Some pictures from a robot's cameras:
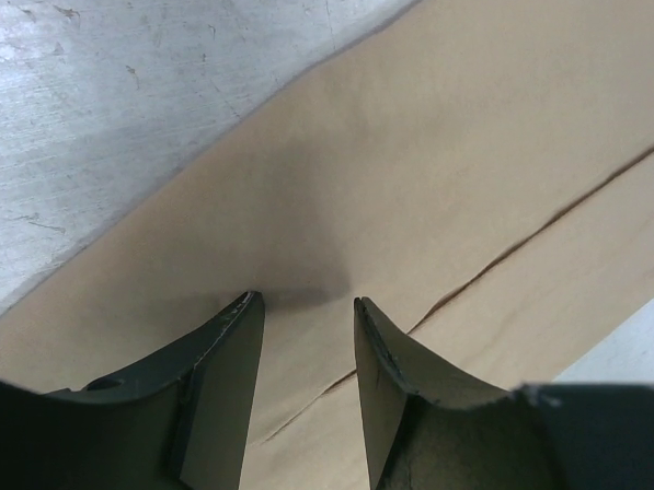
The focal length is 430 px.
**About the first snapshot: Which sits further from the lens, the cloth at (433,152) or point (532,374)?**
It's point (532,374).

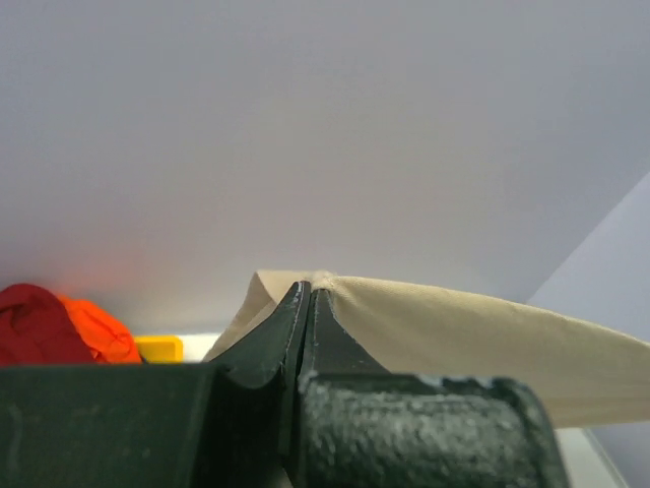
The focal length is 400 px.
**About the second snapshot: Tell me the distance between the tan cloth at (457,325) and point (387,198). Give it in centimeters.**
The distance is about 44.4 cm.

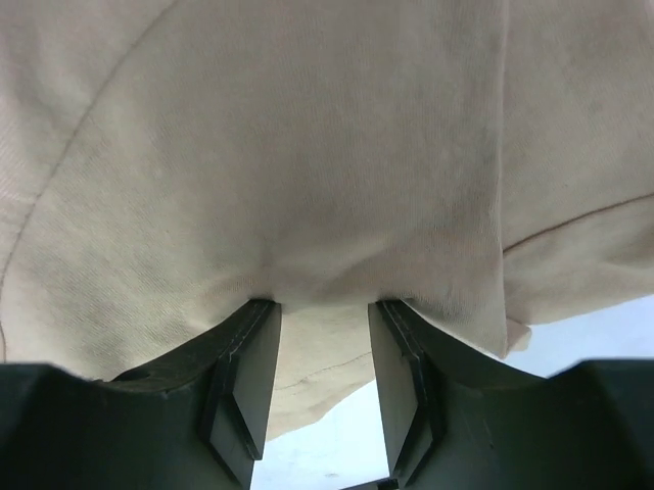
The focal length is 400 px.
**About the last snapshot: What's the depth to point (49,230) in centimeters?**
Point (49,230) sits about 11.3 cm away.

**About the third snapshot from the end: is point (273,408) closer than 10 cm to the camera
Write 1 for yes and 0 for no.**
0

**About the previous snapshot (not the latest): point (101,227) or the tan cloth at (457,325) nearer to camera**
The nearer one is the tan cloth at (457,325).

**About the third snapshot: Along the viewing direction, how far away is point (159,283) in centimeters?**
Close to 12.7 cm.

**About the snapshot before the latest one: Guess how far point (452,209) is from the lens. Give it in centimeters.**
Its depth is about 65.5 cm.

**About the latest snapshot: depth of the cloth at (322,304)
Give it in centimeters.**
It's about 13.7 cm away.

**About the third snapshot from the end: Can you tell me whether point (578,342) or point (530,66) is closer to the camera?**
Point (530,66) is nearer.

